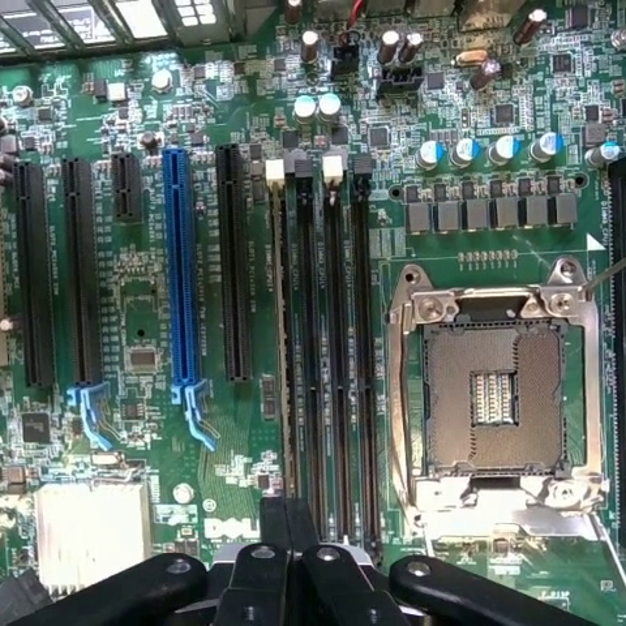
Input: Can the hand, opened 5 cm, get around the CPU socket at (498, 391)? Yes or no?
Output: no
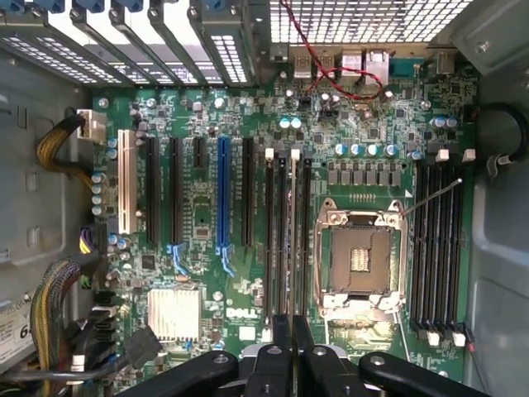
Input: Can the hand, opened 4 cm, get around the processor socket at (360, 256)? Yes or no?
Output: no
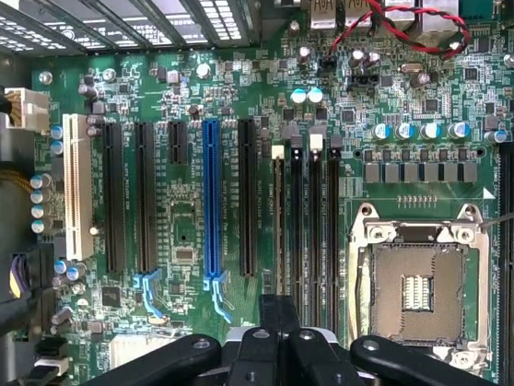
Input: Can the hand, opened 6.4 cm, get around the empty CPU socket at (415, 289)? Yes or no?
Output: yes
